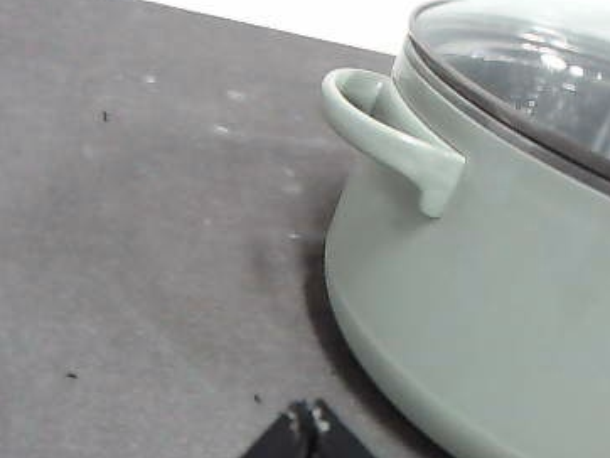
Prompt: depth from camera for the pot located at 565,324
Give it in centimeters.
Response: 24.3 centimeters

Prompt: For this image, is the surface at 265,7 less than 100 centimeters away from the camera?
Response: Yes

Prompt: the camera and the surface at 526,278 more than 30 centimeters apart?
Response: No

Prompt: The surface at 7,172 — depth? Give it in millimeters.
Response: 409 millimeters

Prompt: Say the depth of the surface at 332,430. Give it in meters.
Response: 0.118 meters

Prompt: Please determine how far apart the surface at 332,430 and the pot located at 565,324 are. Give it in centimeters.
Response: 14.7 centimeters

